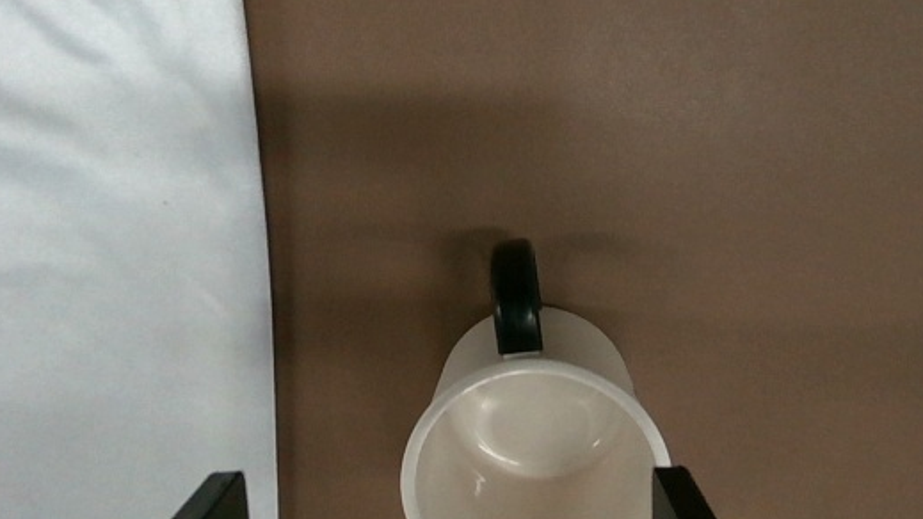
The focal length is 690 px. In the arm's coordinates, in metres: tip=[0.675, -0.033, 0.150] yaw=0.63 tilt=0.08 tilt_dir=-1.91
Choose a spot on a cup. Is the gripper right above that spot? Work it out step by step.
Cup: at (534, 448)
Spot straight below the gripper: (479, 358)
Offset right in the image ~ 0.018 m
Offset up in the image ~ -0.070 m
Image right, in the arm's axes = (cos(yaw), sin(yaw)) = (cos(0.63), sin(0.63)) = (0.808, 0.589)
Image up, in the arm's axes = (-sin(yaw), cos(yaw)) = (-0.589, 0.808)
Move = offset right * image right + offset up * image up = 0.018 * (0.808, 0.589) + (-0.070) * (-0.589, 0.808) = (0.056, -0.046) m
Goal = tip + move = (0.675, -0.033) + (0.056, -0.046) = (0.731, -0.079) m
Length of the move = sqrt(0.056**2 + (-0.046)**2) = 0.072 m
Lined up (within 0.02 m)? 0.072 >= 0.02, so no
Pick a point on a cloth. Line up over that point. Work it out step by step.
Cloth: at (98, 295)
Spot straight below the gripper: (479, 358)
Offset right in the image ~ -0.185 m
Offset up in the image ~ 0.005 m
Image right, in the arm's axes = (cos(yaw), sin(yaw)) = (cos(0.63), sin(0.63)) = (0.808, 0.589)
Image up, in the arm's axes = (-sin(yaw), cos(yaw)) = (-0.589, 0.808)
Move = offset right * image right + offset up * image up = -0.185 * (0.808, 0.589) + 0.005 * (-0.589, 0.808) = (-0.152, -0.105) m
Goal = tip + move = (0.675, -0.033) + (-0.152, -0.105) = (0.523, -0.138) m
Length of the move = sqrt((-0.152)**2 + (-0.105)**2) = 0.185 m
Lined up before moving (within 0.02 m)? 0.185 >= 0.02, so no
